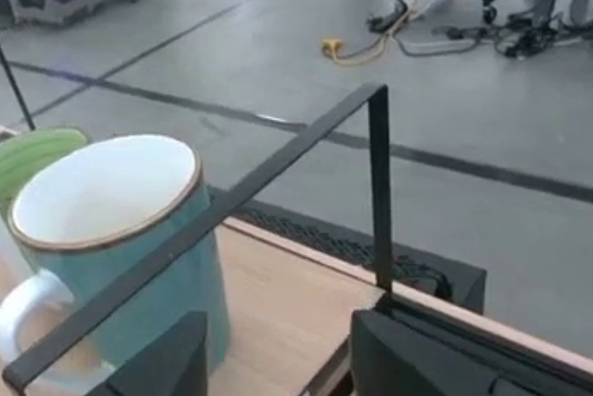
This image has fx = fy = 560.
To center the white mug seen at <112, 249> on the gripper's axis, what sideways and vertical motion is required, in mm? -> left 60 / down 33
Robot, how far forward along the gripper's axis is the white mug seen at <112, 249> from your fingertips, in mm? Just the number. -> 124
